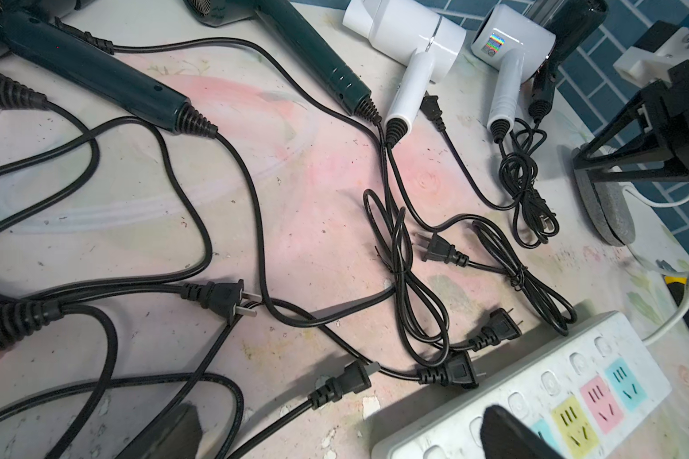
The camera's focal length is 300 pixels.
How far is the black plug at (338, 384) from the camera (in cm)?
19.9
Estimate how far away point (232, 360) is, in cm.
20.0
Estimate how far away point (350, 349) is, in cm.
22.1
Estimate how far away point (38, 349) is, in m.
0.17
